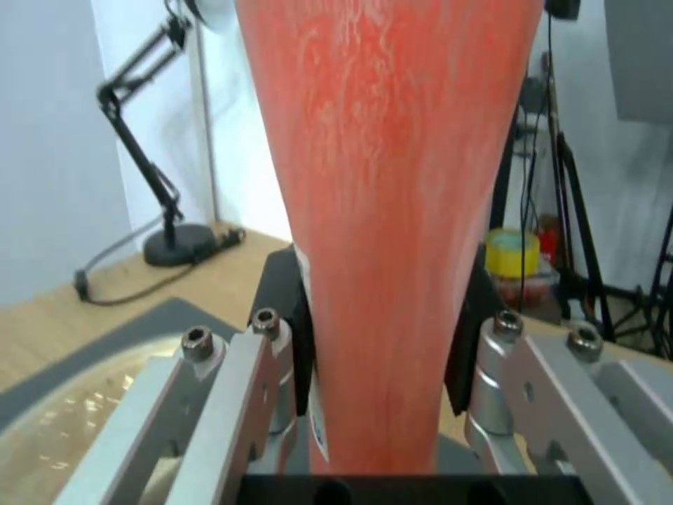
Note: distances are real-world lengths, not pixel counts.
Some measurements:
### The spot at (x=631, y=100) to the spot at (x=58, y=375), how far? Reply in plain English.
Straight line: 76.8 inches.

### Camera-to-spot at (x=570, y=131) range? Reply in plain English.
The spot at (x=570, y=131) sits about 90.6 inches away.

### Which is nearer in depth, the spot at (x=39, y=464) or the spot at (x=58, y=375)? Reply in plain English.
That would be the spot at (x=39, y=464).

### Between the spot at (x=48, y=81) and the spot at (x=88, y=250), how much farther out is the latter? Reply in plain English.
The spot at (x=88, y=250) is 5.7 inches farther back.

### How far is the spot at (x=631, y=100) from me, looking through this camera? Reply in plain English.
It's roughly 55.0 inches from the lens.

### camera to the spot at (x=619, y=147) distance pls
Reply in plain English.
That's 85.6 inches.

### What distance is there between the spot at (x=48, y=81) and the spot at (x=39, y=464)? Reply in plain English.
Looks like 36.5 inches.

